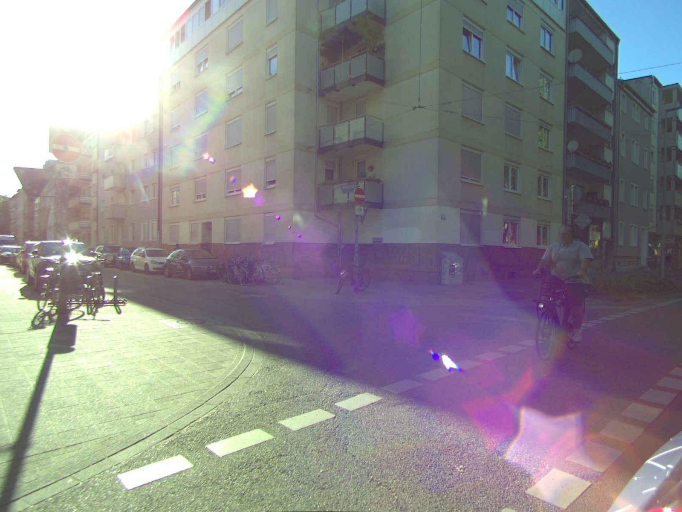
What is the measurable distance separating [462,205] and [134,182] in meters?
30.2

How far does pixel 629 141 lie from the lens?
1375 inches

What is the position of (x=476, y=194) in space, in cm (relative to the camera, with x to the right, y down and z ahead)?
(613, -271, 1957)

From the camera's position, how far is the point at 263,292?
13.8 metres

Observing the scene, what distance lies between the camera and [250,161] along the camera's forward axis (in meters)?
22.8

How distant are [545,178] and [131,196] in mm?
34165

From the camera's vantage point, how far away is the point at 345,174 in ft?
71.0

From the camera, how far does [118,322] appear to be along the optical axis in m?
8.08

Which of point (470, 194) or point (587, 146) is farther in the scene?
point (587, 146)

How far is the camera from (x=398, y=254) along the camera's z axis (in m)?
19.1

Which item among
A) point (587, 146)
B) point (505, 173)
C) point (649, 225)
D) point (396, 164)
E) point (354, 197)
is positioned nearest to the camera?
point (354, 197)

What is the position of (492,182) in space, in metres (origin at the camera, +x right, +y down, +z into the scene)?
(7.23, -3.37, 20.59)

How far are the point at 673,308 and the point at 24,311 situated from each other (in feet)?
53.0

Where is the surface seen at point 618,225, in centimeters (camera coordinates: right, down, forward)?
(2130, -226, 3359)

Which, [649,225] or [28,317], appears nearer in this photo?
[28,317]

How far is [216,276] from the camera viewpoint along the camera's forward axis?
20.8 meters

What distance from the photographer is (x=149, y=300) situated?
1144 centimetres

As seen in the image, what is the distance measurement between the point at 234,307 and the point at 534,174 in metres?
19.6

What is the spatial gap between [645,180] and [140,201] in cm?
4435

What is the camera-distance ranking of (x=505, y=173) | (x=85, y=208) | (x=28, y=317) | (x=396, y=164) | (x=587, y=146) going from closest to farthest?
(x=28, y=317), (x=396, y=164), (x=505, y=173), (x=587, y=146), (x=85, y=208)

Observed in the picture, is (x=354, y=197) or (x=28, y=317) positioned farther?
(x=354, y=197)

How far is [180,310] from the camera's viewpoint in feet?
32.1

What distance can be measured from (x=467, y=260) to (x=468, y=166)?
13.2 feet
